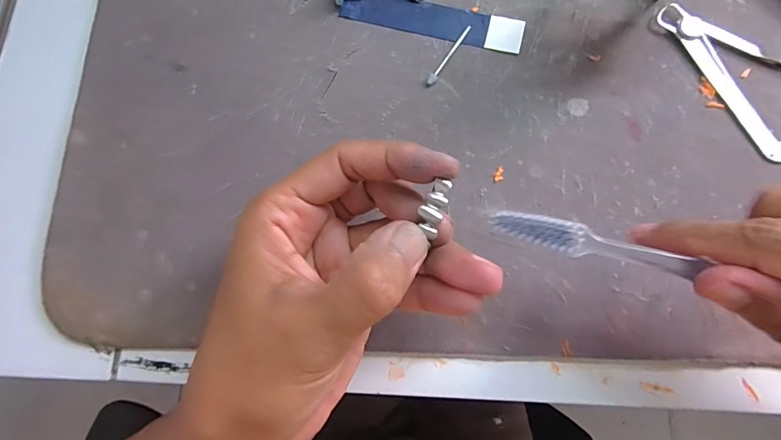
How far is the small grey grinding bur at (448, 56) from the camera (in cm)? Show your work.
Endpoints: (468, 26), (427, 87)
True span ≈ 4.1 cm
Span in the image = √((468 − 427)² + (87 − 26)²) = 73 px
Focal length ≈ 410 px
Depth = focal length × true span / span in the image = 410 × 4.1 / 73 = 23.0 cm
